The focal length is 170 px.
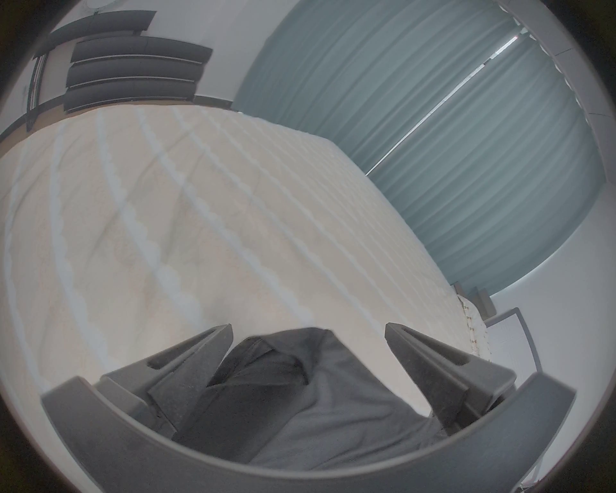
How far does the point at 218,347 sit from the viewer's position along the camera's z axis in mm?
73

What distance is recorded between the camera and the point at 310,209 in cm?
30.2

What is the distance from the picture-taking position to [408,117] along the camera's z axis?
2.915 ft

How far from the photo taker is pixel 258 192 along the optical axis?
23.9cm

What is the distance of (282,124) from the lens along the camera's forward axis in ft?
4.378

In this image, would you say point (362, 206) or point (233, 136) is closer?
point (233, 136)

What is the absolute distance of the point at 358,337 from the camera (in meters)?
0.198

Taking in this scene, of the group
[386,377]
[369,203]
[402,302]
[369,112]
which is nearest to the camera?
[386,377]

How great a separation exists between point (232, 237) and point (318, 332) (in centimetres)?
13.8

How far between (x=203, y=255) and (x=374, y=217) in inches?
20.75

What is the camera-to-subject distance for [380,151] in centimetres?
109.4

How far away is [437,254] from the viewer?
121.0 cm

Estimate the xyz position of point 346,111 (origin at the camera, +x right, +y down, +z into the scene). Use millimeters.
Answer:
(315, -1051, 1061)

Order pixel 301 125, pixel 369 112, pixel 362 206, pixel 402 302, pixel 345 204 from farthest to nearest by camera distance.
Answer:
pixel 301 125
pixel 369 112
pixel 362 206
pixel 345 204
pixel 402 302

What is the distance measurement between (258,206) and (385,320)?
10.80 inches

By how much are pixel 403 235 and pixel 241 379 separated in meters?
0.777

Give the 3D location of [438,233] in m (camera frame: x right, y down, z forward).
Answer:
(1.080, -0.102, 1.145)

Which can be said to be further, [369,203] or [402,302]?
[369,203]

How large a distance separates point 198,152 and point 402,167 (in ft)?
4.336

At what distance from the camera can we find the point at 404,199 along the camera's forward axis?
46.17 inches

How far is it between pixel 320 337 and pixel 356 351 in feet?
0.209

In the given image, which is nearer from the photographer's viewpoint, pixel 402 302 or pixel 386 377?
pixel 386 377

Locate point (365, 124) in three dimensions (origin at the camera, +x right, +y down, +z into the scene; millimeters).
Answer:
(448, -927, 1049)
